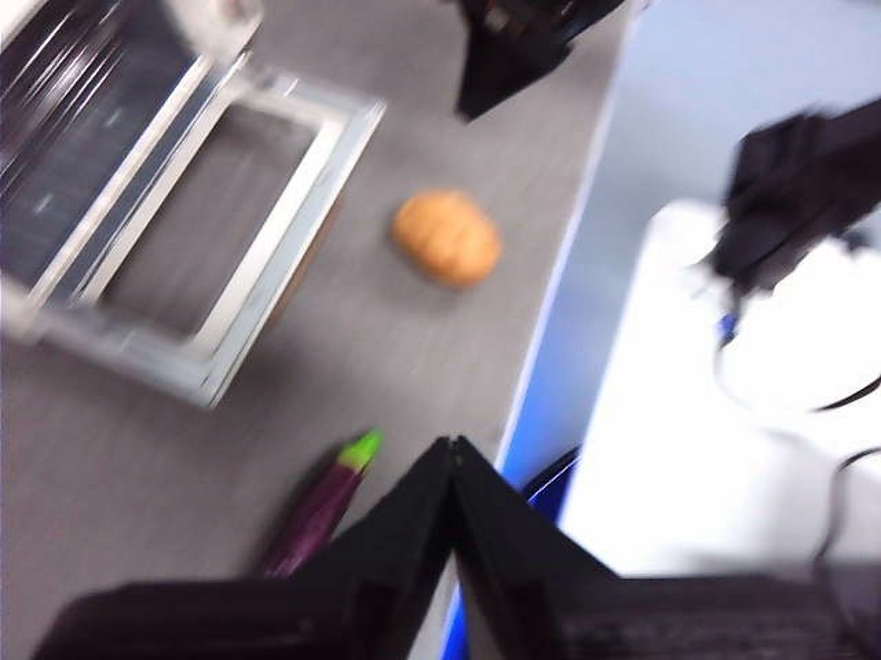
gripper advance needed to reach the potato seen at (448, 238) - 37.5 centimeters.
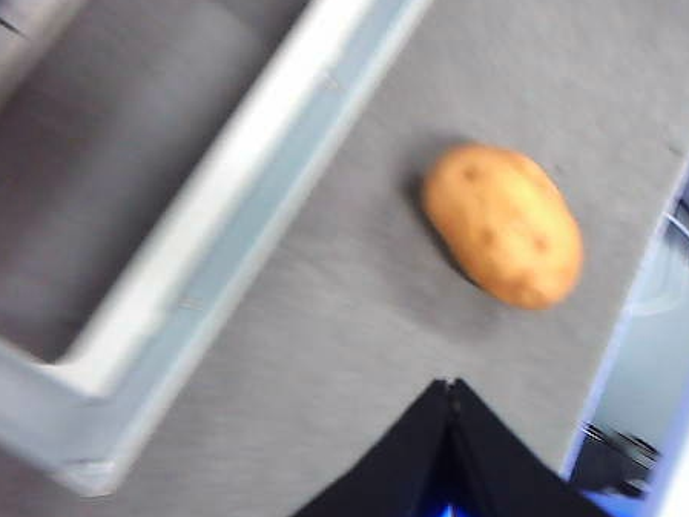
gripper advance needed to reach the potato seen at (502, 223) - 22.3 centimeters.
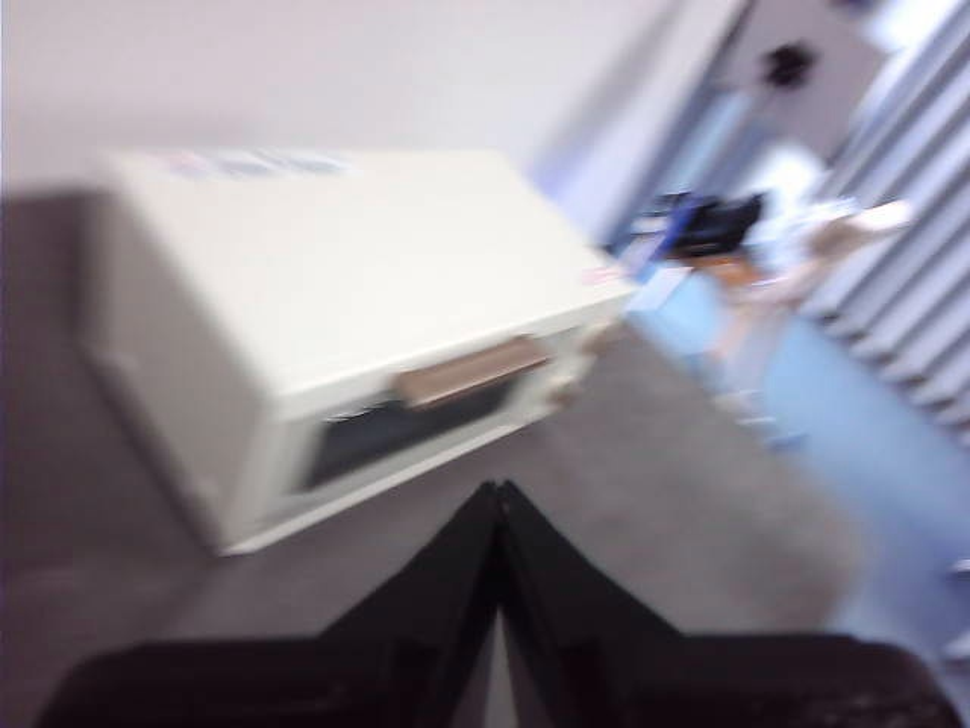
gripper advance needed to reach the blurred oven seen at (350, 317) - 29.7 centimeters.
